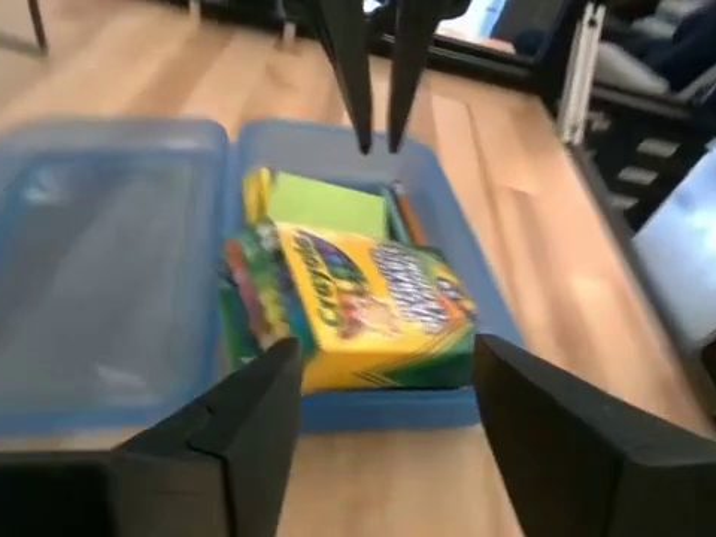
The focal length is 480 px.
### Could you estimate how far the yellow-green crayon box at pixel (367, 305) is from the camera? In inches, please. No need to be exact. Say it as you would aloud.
Eight inches

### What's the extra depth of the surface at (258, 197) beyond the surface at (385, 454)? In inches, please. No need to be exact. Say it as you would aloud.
Four inches

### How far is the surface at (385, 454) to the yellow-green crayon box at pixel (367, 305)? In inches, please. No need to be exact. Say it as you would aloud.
Three inches

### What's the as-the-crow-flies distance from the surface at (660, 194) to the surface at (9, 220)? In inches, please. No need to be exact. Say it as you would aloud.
Twenty-nine inches

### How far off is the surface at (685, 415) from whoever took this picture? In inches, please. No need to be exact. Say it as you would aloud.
Eleven inches

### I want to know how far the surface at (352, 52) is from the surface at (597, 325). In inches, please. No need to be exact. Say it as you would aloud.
Ten inches

